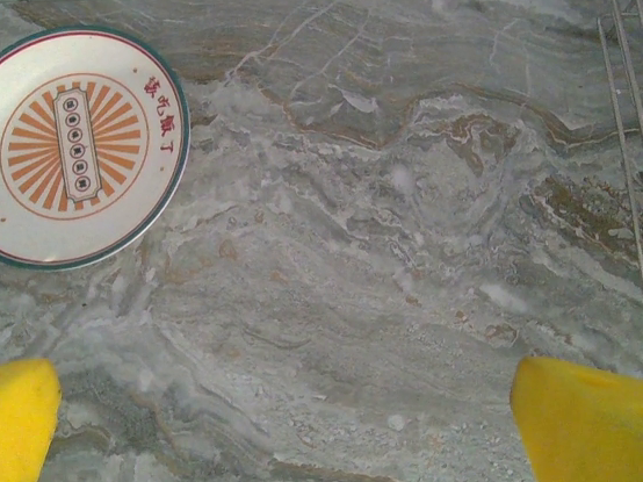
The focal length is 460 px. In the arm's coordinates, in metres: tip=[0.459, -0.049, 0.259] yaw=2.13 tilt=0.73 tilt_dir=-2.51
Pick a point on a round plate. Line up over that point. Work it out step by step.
Round plate: at (66, 143)
Going straight down, the gripper lands at: (307, 356)
Gap right in the image ≈ -0.189 m
Gap up in the image ≈ 0.163 m
Image right, in the arm's axes = (cos(yaw), sin(yaw)) = (cos(2.13), sin(2.13)) = (-0.531, 0.848)
Image up, in the arm's axes = (-sin(yaw), cos(yaw)) = (-0.848, -0.531)
Move = gap right × image right + gap up × image up = -0.189 × (-0.531, 0.848) + 0.163 × (-0.848, -0.531) = (-0.038, -0.247) m
Target = tip + move = (0.459, -0.049) + (-0.038, -0.247) = (0.421, -0.296) m
Distance to move = √((-0.038)² + (-0.247)²) = 0.250 m
Lined up before the move (within 0.02 m)? 0.250 ≥ 0.02, so no
